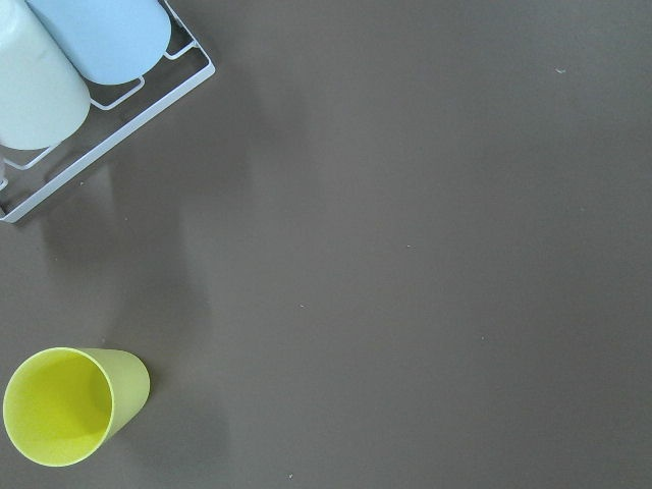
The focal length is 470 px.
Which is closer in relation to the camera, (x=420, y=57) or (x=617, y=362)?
(x=617, y=362)

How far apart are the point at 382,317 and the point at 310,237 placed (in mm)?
89

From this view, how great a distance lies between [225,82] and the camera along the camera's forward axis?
0.418m

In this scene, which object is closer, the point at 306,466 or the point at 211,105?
the point at 306,466

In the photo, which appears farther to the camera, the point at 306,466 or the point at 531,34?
the point at 531,34

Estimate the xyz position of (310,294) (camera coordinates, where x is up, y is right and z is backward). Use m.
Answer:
(-0.039, -0.014, -0.393)

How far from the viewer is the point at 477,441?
37.3 cm

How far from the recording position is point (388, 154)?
15.88 inches

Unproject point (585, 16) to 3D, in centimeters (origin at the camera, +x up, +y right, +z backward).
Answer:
(20.0, 22.4, -40.9)

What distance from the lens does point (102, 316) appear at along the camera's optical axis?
399mm

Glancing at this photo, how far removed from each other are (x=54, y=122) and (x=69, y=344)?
18.6 centimetres

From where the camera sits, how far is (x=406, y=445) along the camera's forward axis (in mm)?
375

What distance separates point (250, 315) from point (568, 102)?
32.3 centimetres

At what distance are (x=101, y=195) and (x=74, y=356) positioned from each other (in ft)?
0.458

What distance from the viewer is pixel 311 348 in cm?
38.8

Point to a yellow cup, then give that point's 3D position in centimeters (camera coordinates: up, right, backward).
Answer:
[66,402], at (-11.8, -19.7, -35.9)

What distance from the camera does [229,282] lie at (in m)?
0.397

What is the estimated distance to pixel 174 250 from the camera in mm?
403
